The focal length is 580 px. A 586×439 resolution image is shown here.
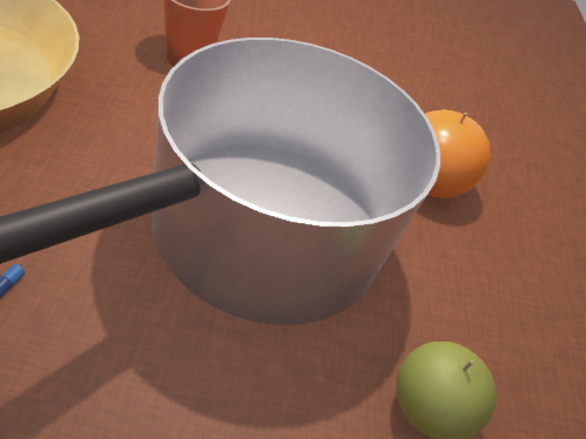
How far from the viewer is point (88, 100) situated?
1.756 ft

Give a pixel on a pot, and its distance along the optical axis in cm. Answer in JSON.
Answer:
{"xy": [257, 149], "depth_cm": 53.9}

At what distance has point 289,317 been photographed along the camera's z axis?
0.418m

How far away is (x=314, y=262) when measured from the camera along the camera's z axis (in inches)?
14.48

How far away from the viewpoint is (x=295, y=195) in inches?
20.12

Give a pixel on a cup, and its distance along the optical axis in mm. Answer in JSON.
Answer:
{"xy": [192, 21], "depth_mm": 549}

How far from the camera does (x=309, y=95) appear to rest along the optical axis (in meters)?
0.503

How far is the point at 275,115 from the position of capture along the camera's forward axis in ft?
1.708

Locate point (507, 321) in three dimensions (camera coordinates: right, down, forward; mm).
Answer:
(171, 81, 480)

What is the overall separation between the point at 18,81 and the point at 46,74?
2.8cm

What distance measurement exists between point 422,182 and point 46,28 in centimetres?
39.9

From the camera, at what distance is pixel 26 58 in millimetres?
549

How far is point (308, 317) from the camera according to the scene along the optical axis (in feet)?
1.391

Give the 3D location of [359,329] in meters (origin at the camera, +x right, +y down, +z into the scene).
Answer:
(0.049, 0.081, 0.439)
